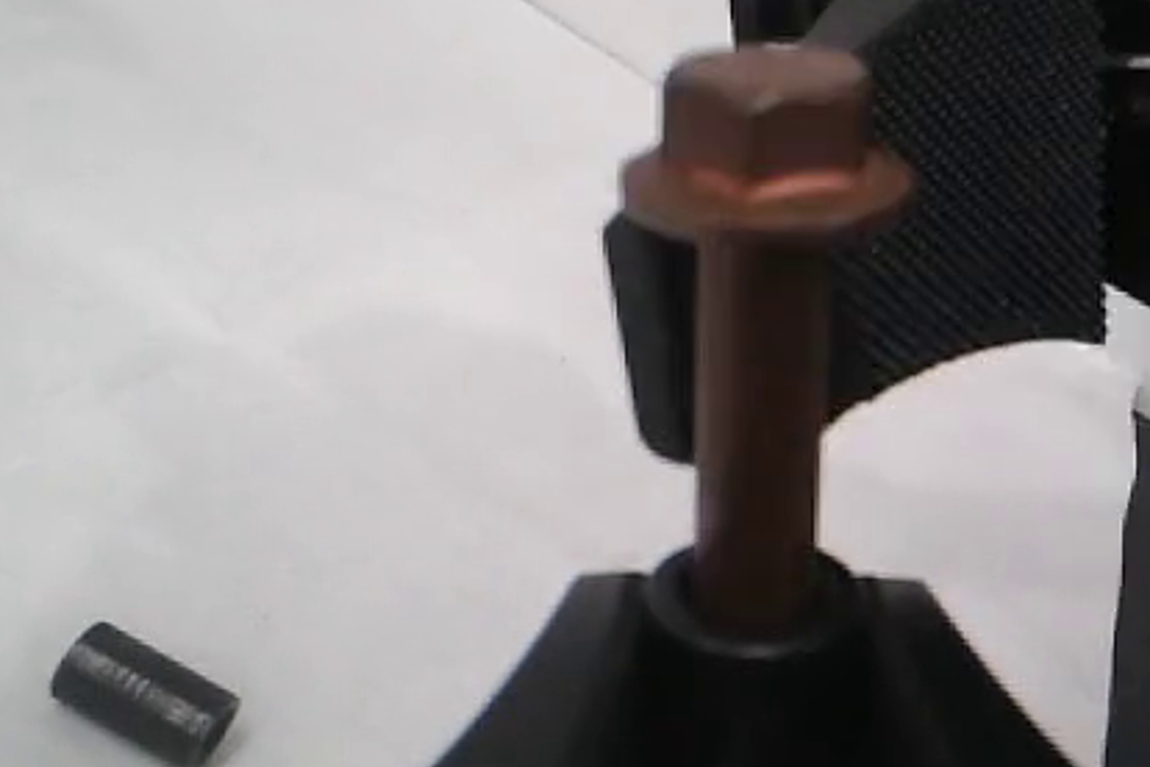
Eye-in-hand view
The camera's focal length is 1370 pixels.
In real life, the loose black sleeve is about 35 mm long.
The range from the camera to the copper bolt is 92 mm.
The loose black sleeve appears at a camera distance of 272 mm.
